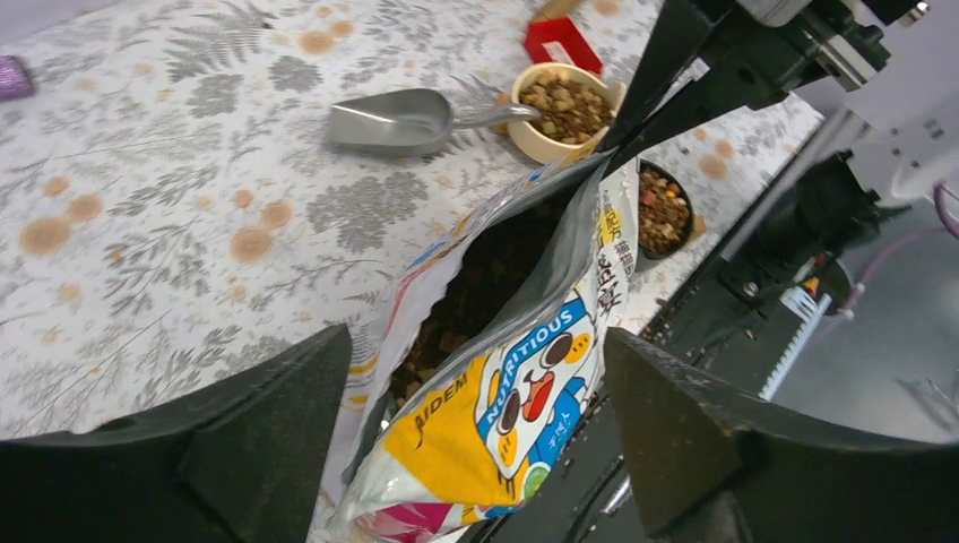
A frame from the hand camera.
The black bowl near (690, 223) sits 439 mm from the gripper's fingertips.
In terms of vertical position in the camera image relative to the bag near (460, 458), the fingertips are further up.
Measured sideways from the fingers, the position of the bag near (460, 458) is 9 mm left.
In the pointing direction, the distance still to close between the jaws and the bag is 9 mm.
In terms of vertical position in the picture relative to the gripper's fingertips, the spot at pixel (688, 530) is further down.
